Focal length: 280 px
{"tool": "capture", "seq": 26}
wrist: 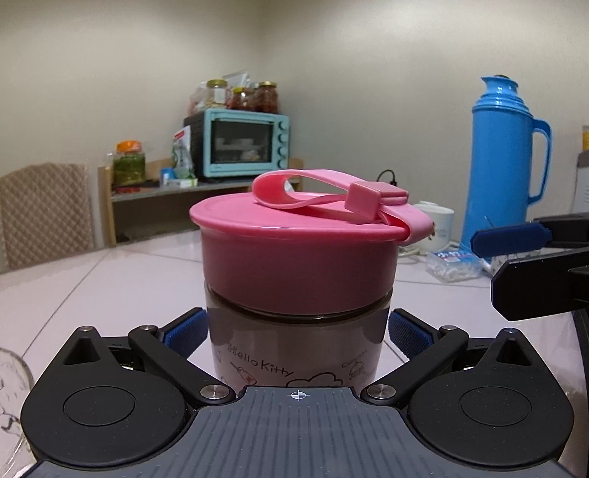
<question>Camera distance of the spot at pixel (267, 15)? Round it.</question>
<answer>127 centimetres</answer>
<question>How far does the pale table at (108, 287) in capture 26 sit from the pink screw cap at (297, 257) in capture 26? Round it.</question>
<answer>35 centimetres</answer>
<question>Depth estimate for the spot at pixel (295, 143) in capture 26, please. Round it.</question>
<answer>132 centimetres</answer>
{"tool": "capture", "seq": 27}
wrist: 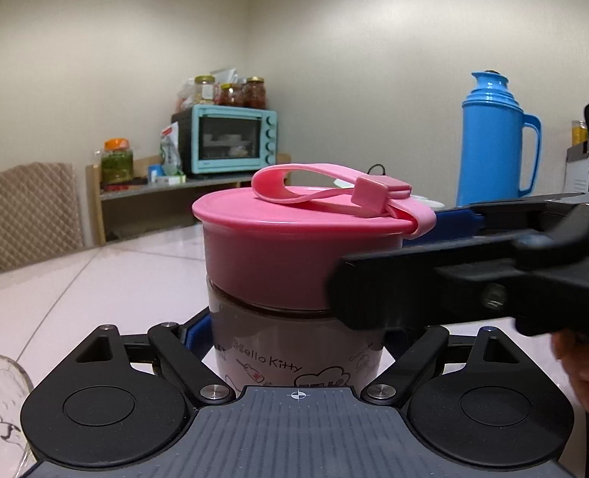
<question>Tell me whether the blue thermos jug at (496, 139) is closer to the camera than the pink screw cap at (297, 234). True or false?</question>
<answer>false</answer>
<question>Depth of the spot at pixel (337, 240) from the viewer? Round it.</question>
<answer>8 centimetres</answer>
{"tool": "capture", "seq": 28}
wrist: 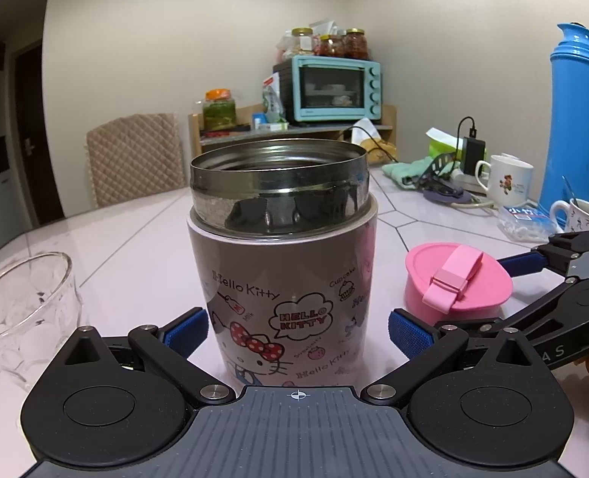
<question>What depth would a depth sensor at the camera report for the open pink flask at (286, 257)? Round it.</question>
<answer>9 centimetres</answer>
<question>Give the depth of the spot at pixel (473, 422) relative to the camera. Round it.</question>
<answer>4 centimetres</answer>
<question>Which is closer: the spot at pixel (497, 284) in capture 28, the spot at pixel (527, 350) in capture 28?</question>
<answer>the spot at pixel (527, 350) in capture 28</answer>
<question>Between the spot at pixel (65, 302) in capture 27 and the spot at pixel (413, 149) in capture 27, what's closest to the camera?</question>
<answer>the spot at pixel (65, 302) in capture 27</answer>
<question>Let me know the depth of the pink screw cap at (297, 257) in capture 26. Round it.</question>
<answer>8 centimetres</answer>
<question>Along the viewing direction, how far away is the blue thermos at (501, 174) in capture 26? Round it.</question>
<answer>37 centimetres</answer>
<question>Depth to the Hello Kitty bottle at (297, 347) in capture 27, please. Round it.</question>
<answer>9 centimetres</answer>
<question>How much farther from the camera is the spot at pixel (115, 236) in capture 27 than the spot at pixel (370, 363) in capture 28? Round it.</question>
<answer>79 centimetres</answer>
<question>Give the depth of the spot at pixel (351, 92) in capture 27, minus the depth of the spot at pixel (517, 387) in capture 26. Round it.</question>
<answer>97 centimetres</answer>
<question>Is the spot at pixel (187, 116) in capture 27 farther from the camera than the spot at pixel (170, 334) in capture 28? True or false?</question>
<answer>true</answer>
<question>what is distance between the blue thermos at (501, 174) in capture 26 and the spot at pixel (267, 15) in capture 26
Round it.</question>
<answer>158 centimetres</answer>
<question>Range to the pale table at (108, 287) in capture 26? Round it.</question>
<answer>32 centimetres</answer>
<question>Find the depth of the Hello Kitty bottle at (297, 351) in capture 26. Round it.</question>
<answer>9 centimetres</answer>
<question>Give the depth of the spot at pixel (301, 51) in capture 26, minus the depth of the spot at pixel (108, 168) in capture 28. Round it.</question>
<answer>21 centimetres</answer>
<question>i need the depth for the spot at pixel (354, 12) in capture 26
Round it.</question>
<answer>93 centimetres</answer>
